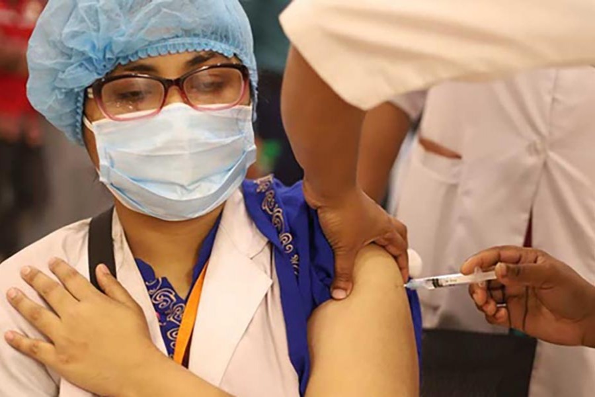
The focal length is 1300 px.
The segment joining the syringe located at [450, 280] and the surgical face mask located at [175, 159] has a length of 25.7 centimeters.
The estimated distance from the orange lanyard located at [188, 319] to the eyeglasses located at [156, 90] is 20.1 centimeters.
Along the camera's viewing axis, the surgical face mask located at [175, 159] is 111.1 centimeters out.
The syringe located at [450, 280] sits 110.3 centimeters from the camera.
From where the picture was taken, the orange lanyard located at [188, 319] is about 112.6 centimeters away.
The distance between the lens and the lab coat lapel located at [229, 292] is 112.9 centimeters.
